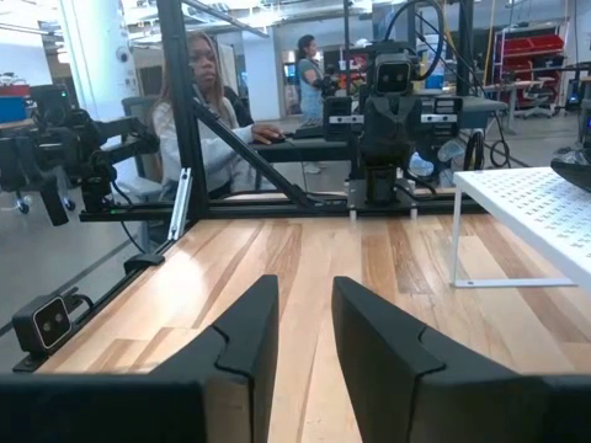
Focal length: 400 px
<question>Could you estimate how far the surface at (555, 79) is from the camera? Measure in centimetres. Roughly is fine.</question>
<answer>422 centimetres</answer>
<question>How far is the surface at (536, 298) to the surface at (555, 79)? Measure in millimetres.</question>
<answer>4691 millimetres</answer>
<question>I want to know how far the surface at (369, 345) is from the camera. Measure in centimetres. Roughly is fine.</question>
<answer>8 centimetres</answer>
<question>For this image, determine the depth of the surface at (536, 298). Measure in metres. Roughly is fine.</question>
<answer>0.46 metres</answer>
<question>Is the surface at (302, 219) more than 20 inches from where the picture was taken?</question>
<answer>yes</answer>
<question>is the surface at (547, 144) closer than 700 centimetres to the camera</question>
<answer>yes</answer>
